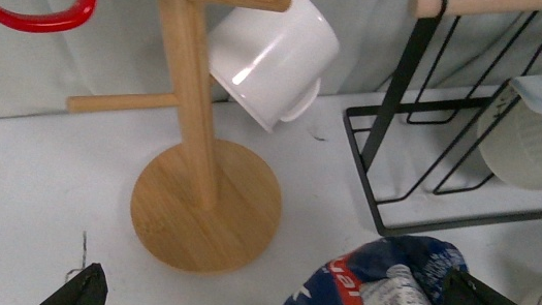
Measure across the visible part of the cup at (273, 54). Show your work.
Actual size: about 6.7 cm
Edges: (232, 96), (318, 10)
Size in the image = sqrt((318 - 232)^2 + (96 - 10)^2) = 122 px
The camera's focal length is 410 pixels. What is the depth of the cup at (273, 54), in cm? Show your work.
Distance = focal length * actual size / size in the image = 410 * 6.7 / 122 = 22.5 cm
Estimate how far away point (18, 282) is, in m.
0.324
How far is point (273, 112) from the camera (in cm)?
24.4
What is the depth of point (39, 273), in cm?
32.8
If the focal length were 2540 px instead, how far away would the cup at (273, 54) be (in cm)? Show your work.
Distance = focal length * actual size / size in the image = 2540 * 6.7 / 122 = 139.5 cm
